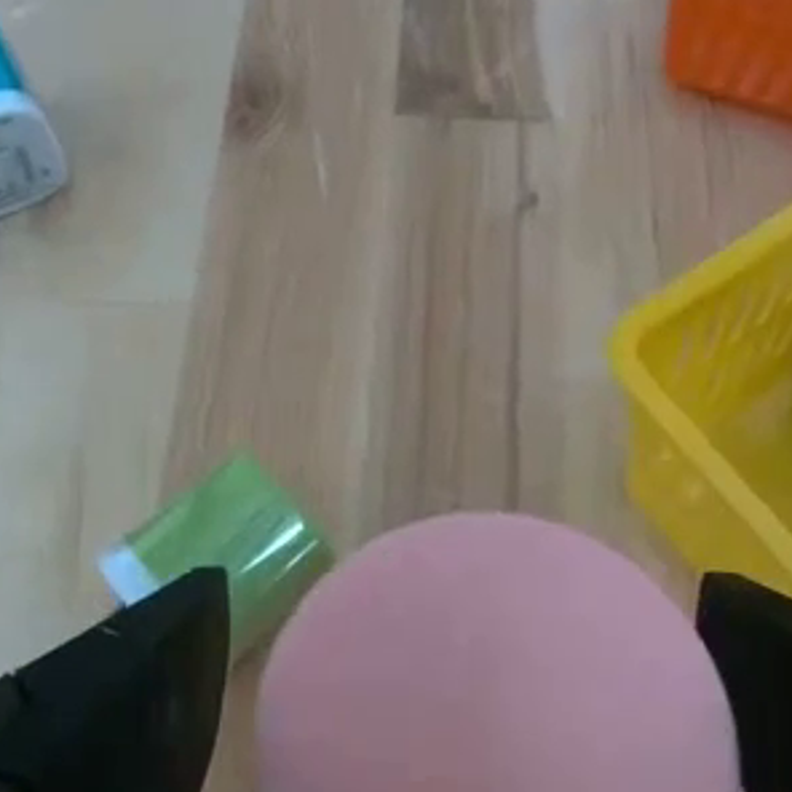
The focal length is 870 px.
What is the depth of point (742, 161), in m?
0.217
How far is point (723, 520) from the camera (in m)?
0.136
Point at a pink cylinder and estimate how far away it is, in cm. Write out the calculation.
Pixel: (499, 766)
Opposite edges: (258, 725), (731, 725)
Size in pixels = 731 - 258 = 473 px
Real size ≈ 4.3 cm
Distance = focal length × real size / size in pixels = 870 × 4.3 / 473 = 7.9 cm
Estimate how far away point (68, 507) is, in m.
0.189
